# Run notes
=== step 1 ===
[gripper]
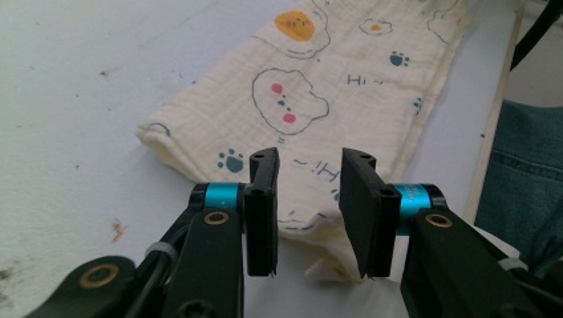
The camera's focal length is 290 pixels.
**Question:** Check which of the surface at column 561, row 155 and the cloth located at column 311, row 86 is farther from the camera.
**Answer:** the surface at column 561, row 155

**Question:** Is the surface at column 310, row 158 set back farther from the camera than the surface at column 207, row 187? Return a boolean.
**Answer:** true

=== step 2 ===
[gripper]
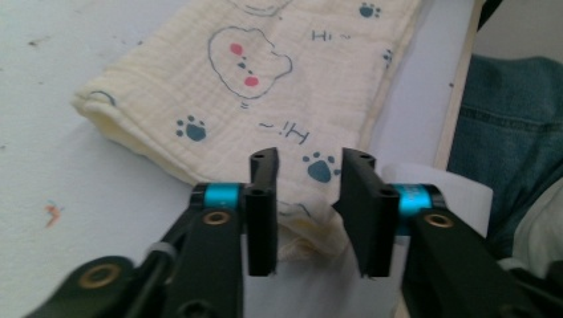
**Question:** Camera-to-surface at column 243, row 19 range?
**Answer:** around 0.193m

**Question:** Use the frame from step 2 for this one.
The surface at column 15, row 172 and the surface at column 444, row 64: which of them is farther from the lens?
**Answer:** the surface at column 444, row 64

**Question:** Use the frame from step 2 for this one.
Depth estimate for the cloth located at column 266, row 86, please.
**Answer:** around 0.174m

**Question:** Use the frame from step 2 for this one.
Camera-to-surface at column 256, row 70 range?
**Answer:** around 0.180m

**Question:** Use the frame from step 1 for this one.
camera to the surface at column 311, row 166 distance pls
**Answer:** around 0.172m

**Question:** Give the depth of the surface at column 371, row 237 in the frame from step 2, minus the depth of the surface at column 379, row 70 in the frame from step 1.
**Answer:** -0.151m

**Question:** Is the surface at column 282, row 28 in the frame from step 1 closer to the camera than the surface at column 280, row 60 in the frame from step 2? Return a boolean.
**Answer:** false

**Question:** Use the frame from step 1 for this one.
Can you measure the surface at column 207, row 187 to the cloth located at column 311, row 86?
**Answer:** around 0.148m

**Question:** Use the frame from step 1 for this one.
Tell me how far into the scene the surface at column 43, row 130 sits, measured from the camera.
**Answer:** around 0.185m

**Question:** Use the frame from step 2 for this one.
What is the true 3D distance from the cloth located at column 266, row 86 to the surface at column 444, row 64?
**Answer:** around 0.122m

